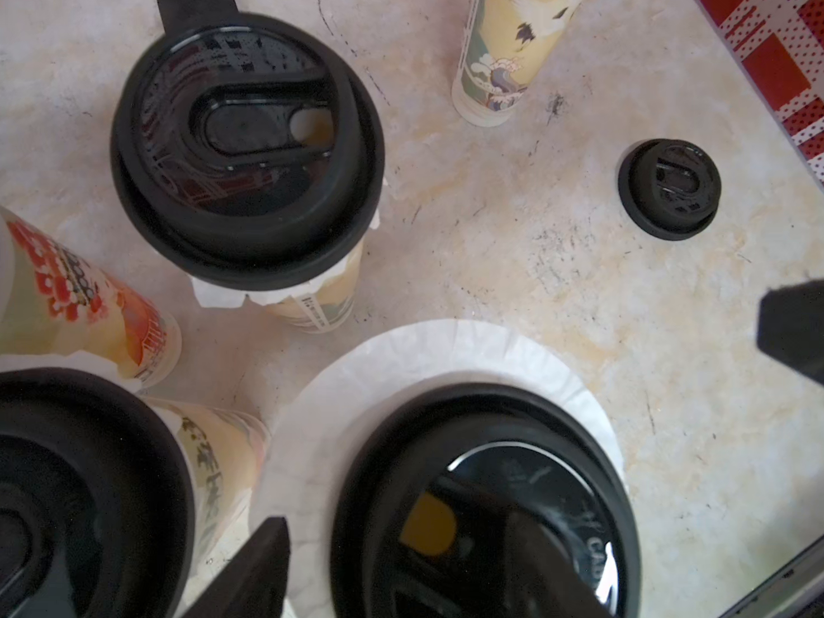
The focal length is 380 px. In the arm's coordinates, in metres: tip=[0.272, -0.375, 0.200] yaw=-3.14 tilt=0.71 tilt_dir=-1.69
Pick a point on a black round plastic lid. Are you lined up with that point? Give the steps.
Black round plastic lid: at (667, 179)
Going straight down, the gripper lands at: (395, 536)
Error right in the image ~ 0.252 m
Error up in the image ~ 0.216 m
Image right, in the arm's axes = (cos(yaw), sin(yaw)) = (cos(-3.14), sin(-3.14)) = (-1.000, -0.002)
Image up, in the arm's axes = (-sin(yaw), cos(yaw)) = (0.002, -1.000)
Move = error right * image right + error up * image up = 0.252 * (-1.000, -0.002) + 0.216 * (0.002, -1.000) = (-0.252, -0.217) m
New position = tip + move = (0.272, -0.375) + (-0.252, -0.217) = (0.020, -0.592) m
Length of the move = sqrt((-0.252)**2 + (-0.217)**2) = 0.333 m
Lined up (within 0.02 m)? 0.333 >= 0.02, so no
